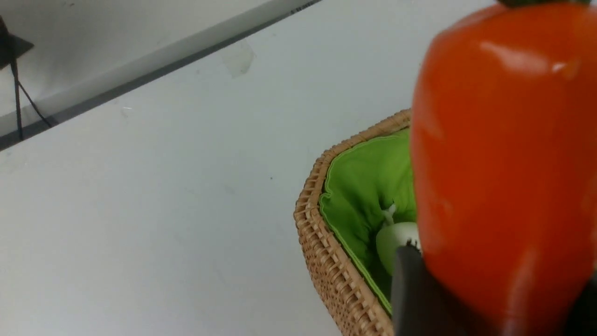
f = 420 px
(1) Compute the depth of the surface at column 293, row 176 in camera coordinates. A rough figure will do. Tell me briefly.
Solution: That's 466 mm.
(2) Camera distance of the surface at column 248, row 53? A rough figure will do. Tell me briefly.
Solution: It's 618 mm away.
(3) I want the one farther from the camera, the surface at column 531, row 25 or the surface at column 404, row 119. Tell me briefly.
Solution: The farther one is the surface at column 404, row 119.
(4) The surface at column 276, row 98 — depth? A rough figure will do. Tell me briefly.
Solution: Approximately 548 mm.
(5) For this image, determine the depth of the surface at column 449, row 147. A rough figure will do. Tell me briefly.
Solution: 84 mm or so.
(6) Based on this photo, what's the distance between the surface at column 538, row 89 and the surface at column 248, row 53? A rough figure will do. Tell me briefly.
Solution: It comes to 583 mm.
